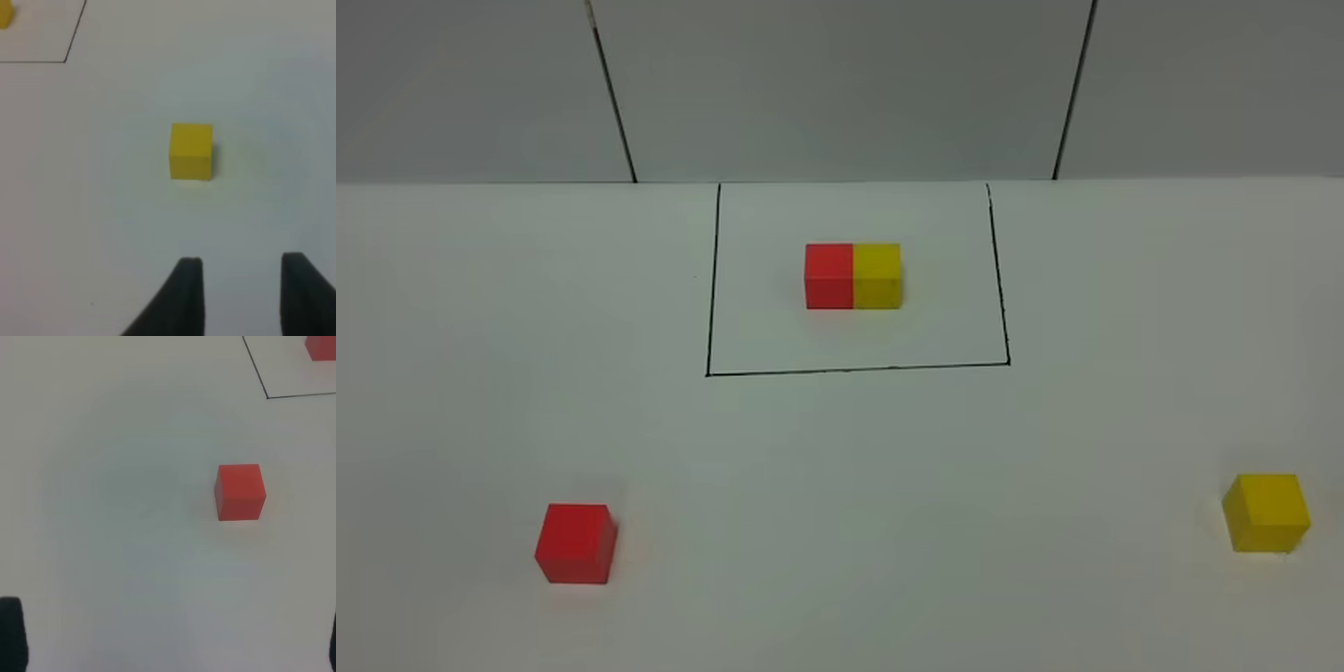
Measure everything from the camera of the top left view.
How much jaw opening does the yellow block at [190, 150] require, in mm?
39 mm
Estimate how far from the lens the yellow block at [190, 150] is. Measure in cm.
39.4 cm
